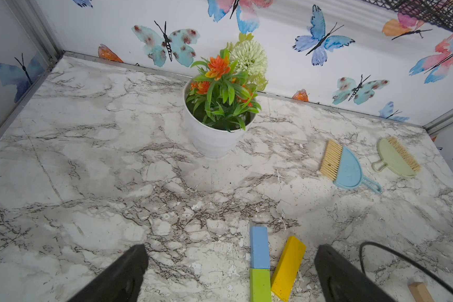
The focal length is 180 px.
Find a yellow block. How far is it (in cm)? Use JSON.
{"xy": [288, 265], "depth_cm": 29.4}
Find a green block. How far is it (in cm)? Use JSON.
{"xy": [261, 295], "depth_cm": 26.6}
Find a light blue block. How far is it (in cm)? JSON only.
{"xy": [259, 237], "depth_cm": 30.5}
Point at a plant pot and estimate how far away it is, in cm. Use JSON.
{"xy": [214, 142], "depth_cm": 29.6}
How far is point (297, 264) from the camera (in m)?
0.298
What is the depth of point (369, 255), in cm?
34.9
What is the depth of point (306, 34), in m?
0.407
